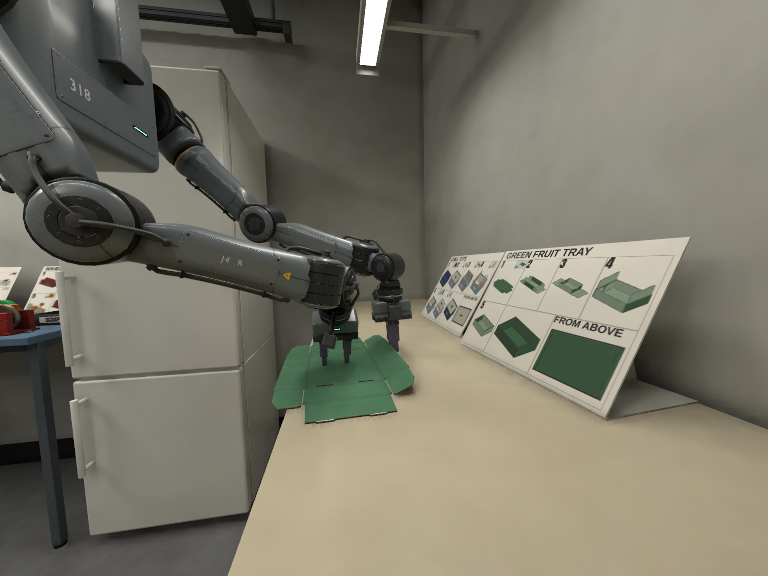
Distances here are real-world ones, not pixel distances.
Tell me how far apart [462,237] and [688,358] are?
0.940 meters

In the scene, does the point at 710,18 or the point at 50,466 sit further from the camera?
the point at 50,466

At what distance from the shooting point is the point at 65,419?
1.661 m

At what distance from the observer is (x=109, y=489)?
112.6 centimetres

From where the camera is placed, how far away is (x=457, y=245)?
1399 mm

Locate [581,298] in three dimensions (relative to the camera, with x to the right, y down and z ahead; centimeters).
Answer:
(37.5, 2.0, 53.9)

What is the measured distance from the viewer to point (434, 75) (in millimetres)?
1632

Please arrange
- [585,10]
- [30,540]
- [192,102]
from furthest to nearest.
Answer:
[30,540] → [192,102] → [585,10]

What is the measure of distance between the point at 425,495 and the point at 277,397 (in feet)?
1.031

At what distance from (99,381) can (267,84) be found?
5.691 ft

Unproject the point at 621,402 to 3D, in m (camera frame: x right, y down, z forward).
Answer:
(0.384, 0.185, 0.459)

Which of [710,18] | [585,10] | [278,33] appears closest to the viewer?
[710,18]

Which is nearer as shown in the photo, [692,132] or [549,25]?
[692,132]

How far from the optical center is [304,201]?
5.838ft

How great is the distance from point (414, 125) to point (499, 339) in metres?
1.667

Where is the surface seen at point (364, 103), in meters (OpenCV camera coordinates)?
(-0.123, -1.165, 1.792)

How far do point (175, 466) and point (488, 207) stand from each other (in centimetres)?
163.4

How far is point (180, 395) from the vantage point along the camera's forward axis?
114.1cm

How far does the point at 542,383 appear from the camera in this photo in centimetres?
52.6

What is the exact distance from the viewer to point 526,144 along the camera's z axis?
87.1 cm

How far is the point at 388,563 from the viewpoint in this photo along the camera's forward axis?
222 millimetres

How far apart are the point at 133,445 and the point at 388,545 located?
140.1 centimetres

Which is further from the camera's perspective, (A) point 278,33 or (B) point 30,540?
(A) point 278,33
